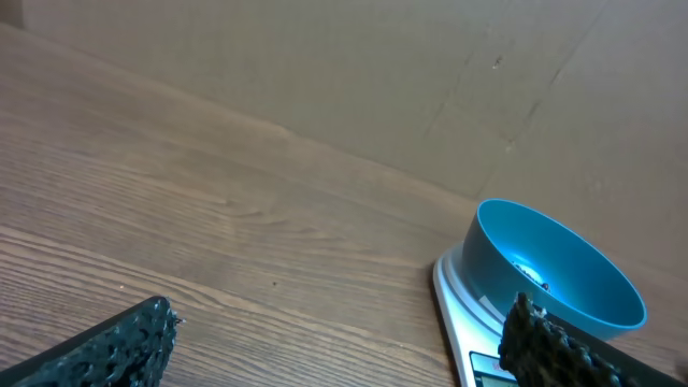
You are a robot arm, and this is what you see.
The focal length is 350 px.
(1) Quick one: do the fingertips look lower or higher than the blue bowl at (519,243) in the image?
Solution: The fingertips are lower in the image.
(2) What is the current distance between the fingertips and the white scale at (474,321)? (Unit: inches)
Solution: 11.1 inches in a straight line.
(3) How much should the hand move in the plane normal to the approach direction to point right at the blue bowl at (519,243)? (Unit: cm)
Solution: Move 21.0 centimeters right and 16.5 centimeters down.
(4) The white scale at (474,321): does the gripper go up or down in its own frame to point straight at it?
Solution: Move the gripper down.
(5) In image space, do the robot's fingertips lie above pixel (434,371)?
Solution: Yes.
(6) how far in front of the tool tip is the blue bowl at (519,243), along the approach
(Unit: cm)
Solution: 28.0 centimeters from the fingertips.
